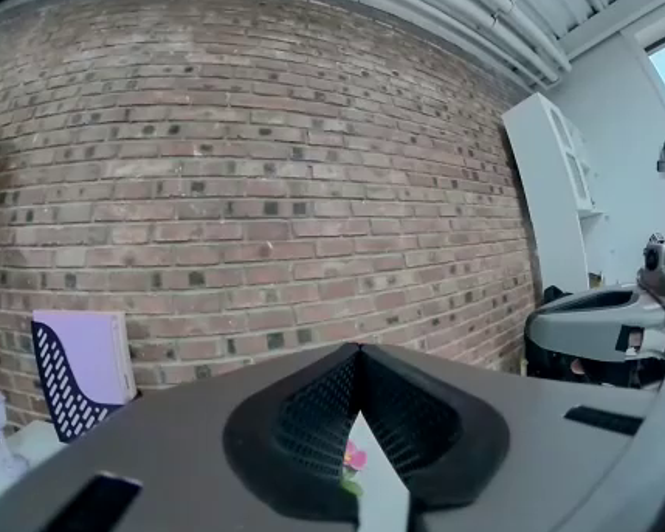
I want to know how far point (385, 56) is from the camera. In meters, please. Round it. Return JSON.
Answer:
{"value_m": 0.81}
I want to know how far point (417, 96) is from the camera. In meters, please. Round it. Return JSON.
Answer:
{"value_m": 0.85}
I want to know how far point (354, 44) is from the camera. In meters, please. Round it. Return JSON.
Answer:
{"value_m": 0.76}
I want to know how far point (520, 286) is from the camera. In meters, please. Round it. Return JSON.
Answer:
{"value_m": 0.98}
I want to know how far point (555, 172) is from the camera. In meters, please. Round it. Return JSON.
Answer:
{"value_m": 0.78}
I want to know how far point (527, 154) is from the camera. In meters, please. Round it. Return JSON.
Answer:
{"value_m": 0.90}
